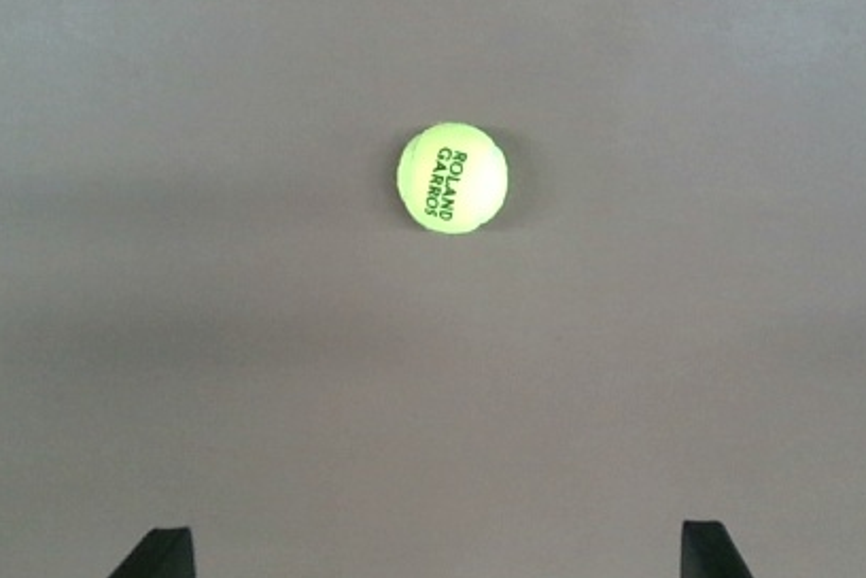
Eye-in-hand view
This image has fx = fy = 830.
How far must I push the gripper forward so the fingertips line up with the tennis ball? Roughly 33.2 centimeters.
Please check if the fingers are aligned to the tennis ball within 4 centimeters. Nope
